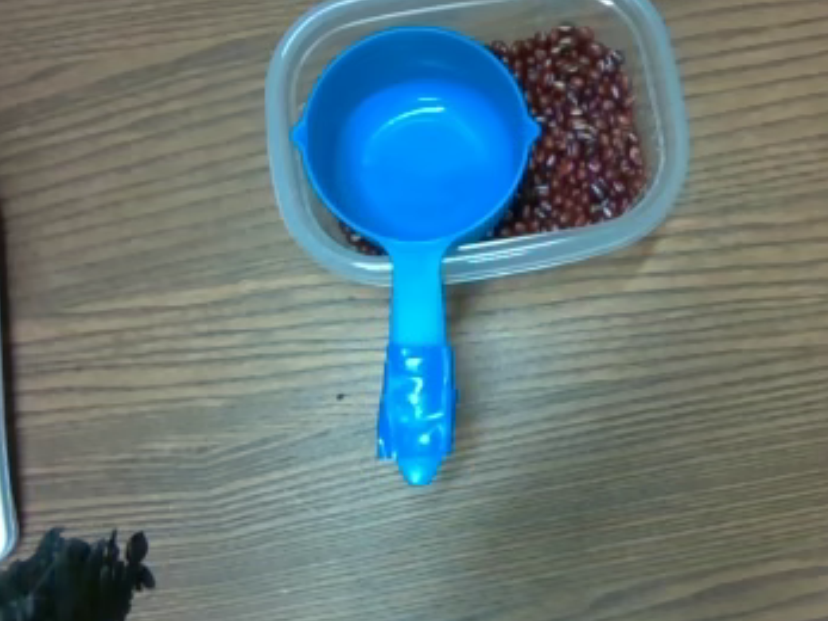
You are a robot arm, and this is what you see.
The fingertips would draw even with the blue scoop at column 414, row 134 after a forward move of 26.3 centimetres.
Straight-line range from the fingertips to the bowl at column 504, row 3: 26.8 centimetres.
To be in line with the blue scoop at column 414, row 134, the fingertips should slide 4.2 centimetres to the left.
